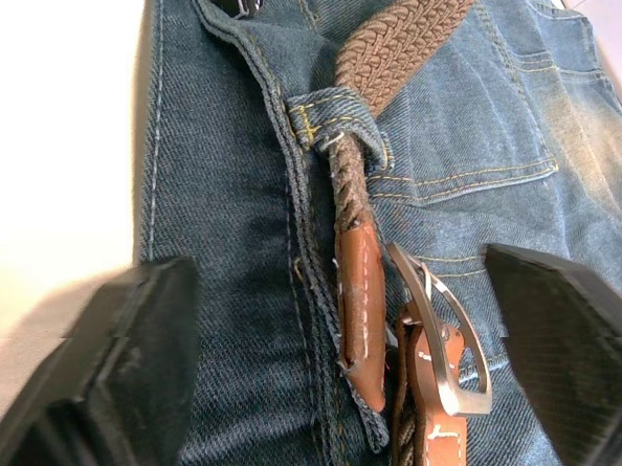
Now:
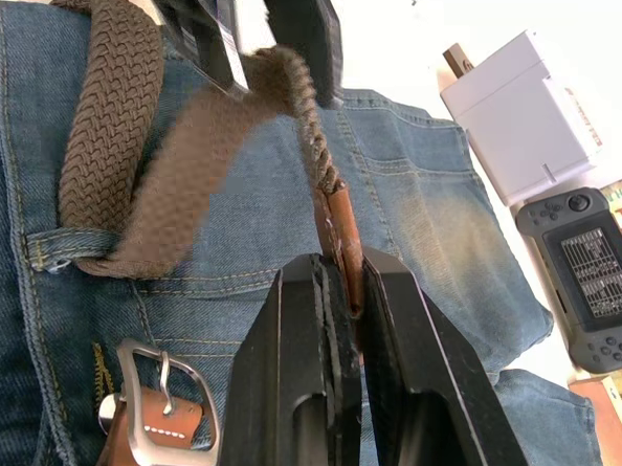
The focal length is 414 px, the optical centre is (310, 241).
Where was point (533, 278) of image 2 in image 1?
out of view
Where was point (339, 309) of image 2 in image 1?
on the gripper
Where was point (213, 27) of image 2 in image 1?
out of view
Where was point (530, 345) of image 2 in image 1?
out of view
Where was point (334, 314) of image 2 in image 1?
on the gripper
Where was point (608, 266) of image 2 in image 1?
out of view
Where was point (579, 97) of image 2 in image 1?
out of view
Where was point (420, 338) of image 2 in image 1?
on the gripper
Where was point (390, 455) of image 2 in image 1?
on the gripper
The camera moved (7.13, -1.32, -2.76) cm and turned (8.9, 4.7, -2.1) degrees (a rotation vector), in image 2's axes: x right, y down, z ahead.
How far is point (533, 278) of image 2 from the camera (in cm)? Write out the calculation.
Match in image 1: out of view, so can't triangulate
Depth ≈ 49.5 cm
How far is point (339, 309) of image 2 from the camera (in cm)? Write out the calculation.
Match in image 1: it moves with the camera, so can't triangulate
Depth ≈ 7.3 cm
